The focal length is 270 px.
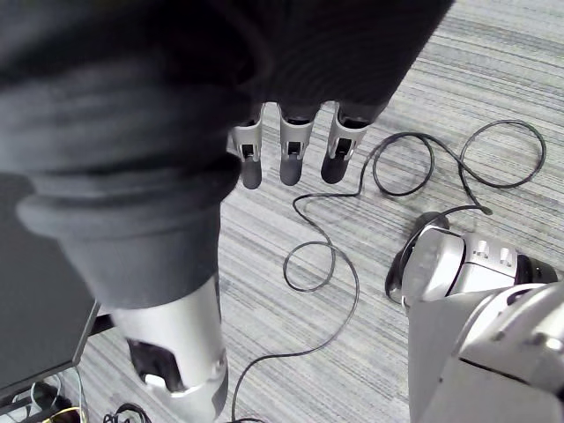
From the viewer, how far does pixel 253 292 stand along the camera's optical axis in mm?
707

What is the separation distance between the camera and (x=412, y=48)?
0.07 m

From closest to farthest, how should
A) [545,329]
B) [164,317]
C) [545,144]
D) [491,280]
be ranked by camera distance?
1. [164,317]
2. [545,329]
3. [491,280]
4. [545,144]

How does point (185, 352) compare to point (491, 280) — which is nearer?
point (185, 352)

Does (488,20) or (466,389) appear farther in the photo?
(488,20)

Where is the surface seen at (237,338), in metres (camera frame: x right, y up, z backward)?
(-0.094, -0.312, -0.722)

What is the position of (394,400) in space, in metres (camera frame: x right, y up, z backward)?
(0.260, -0.379, -0.572)

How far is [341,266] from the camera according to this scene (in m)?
0.62

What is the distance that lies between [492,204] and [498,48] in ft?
1.00

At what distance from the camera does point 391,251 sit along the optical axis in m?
0.58

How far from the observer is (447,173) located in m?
0.54

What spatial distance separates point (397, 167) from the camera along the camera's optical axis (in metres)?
0.58

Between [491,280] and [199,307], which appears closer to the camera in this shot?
[199,307]

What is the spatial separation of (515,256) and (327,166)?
9.30 inches

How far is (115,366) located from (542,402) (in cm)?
107.8

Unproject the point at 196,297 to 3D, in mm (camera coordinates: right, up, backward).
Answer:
(-18, -18, -65)

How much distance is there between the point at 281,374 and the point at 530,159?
0.70 metres

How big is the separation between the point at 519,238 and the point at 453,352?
1.583 feet

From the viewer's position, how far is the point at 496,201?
19.95 inches

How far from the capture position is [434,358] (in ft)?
0.59

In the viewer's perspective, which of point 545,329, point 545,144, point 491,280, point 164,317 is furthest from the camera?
point 545,144

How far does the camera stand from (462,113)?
53.1 centimetres

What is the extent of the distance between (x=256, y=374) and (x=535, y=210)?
0.70 metres
